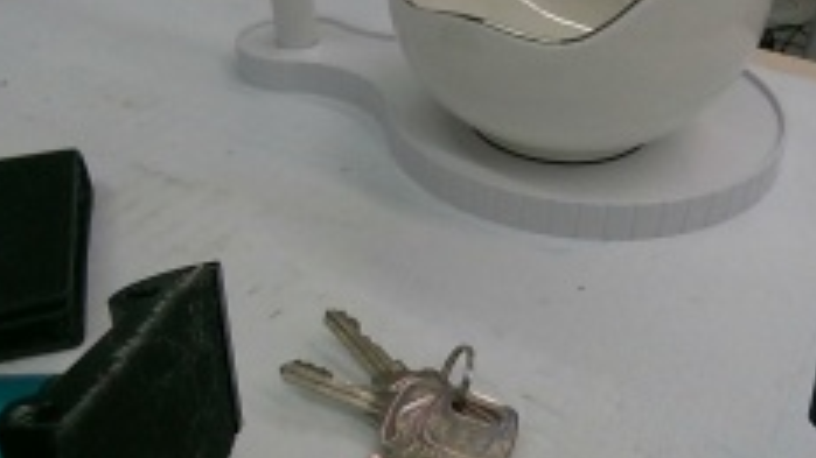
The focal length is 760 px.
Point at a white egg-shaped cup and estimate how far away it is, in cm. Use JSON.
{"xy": [572, 75], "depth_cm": 23.5}
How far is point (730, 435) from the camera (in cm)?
20.8
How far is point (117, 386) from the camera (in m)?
0.078
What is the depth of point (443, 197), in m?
0.289
